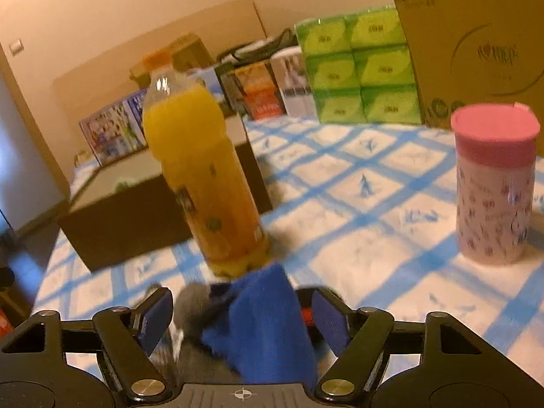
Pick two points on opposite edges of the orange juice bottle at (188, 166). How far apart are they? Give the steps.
Physical size ≈ 8.2 cm
Opposite edges: (164, 176), (234, 150)
Size in pixels = √((234 − 164)² + (176 − 150)²) = 75 px
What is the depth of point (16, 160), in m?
2.488
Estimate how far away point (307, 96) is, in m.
0.780
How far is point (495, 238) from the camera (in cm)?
23.3
